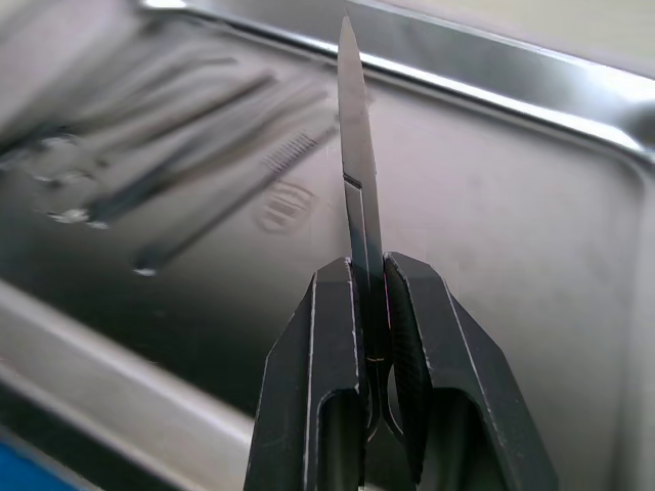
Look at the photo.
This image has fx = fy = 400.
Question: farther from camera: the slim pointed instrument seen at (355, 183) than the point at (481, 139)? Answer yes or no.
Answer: No.

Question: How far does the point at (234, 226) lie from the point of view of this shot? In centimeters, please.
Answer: 16cm.

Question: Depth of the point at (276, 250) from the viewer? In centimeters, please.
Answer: 15cm.

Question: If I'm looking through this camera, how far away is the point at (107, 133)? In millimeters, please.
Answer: 182mm.

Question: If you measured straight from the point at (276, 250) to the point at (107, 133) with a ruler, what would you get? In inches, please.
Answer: 4in.

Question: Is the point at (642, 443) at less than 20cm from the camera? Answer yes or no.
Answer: Yes.

